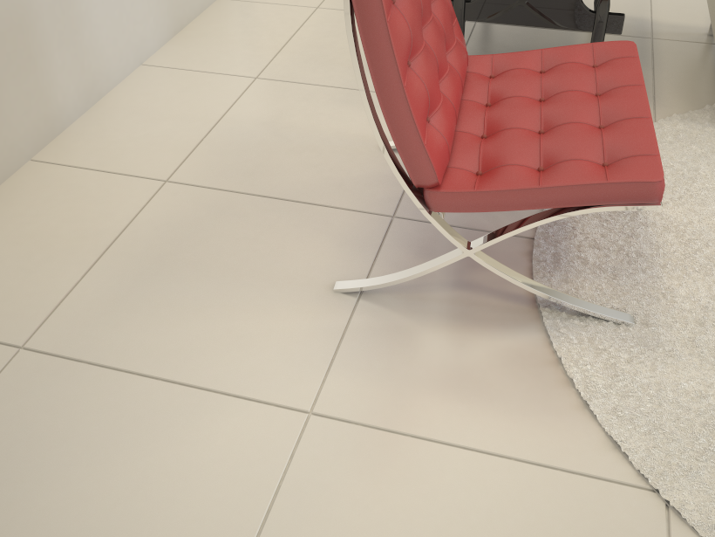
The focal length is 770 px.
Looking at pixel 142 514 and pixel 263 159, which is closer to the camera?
pixel 142 514

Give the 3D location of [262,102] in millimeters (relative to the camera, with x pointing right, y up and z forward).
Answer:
(-330, 576, 2650)

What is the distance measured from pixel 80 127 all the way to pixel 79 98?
0.38 feet

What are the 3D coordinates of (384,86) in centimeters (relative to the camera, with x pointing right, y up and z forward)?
(5, 36, 152)

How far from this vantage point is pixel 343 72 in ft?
9.25

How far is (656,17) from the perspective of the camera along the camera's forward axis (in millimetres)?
3135

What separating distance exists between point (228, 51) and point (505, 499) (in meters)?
2.12

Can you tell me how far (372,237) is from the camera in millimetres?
2064

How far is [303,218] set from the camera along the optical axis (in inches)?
84.0

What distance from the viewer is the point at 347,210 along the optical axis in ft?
7.07

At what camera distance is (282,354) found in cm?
175

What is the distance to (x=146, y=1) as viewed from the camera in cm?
285

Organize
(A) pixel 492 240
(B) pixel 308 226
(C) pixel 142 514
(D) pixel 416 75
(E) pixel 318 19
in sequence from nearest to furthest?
(C) pixel 142 514, (D) pixel 416 75, (A) pixel 492 240, (B) pixel 308 226, (E) pixel 318 19

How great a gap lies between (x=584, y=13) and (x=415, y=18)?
1.08 m

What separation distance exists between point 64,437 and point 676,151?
1872 mm

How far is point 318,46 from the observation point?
2.99 metres

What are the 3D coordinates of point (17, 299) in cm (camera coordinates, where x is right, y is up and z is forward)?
(-84, -7, 191)

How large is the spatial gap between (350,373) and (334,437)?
17cm

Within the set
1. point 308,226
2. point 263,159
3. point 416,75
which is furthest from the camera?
point 263,159

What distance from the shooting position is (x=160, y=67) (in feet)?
9.45

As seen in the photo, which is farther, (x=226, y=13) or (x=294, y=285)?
(x=226, y=13)

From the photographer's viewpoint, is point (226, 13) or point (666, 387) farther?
point (226, 13)

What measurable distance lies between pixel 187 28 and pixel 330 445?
7.20 ft
